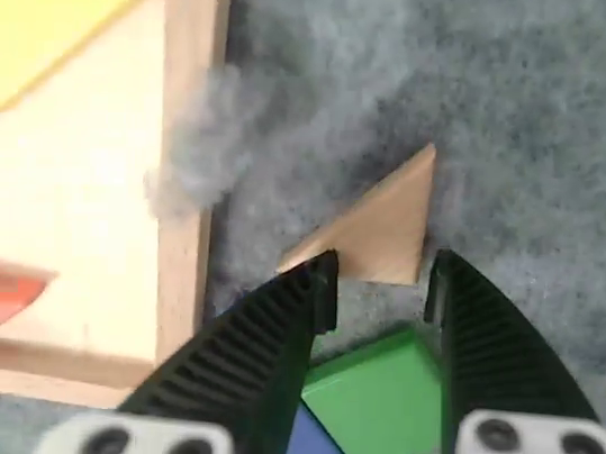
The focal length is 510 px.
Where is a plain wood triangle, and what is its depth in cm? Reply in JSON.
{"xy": [388, 224], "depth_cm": 11.2}
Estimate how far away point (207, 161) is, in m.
0.108
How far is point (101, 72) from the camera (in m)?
0.105
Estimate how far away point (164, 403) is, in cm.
7.7
